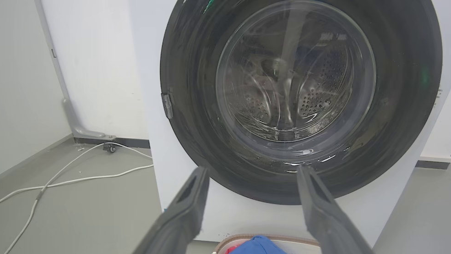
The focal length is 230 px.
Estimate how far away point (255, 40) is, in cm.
41.6
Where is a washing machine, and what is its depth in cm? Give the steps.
Position in the image: (289, 83)
Edge pixels: (148, 122), (434, 122)
Apparent size = 434 - 148 = 286 px
True size ≈ 59.4 cm
Distance from the camera = focal length * true size / apparent size = 230 * 59.4 / 286 = 47.8 cm
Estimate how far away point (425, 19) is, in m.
0.32
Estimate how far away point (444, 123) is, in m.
1.06
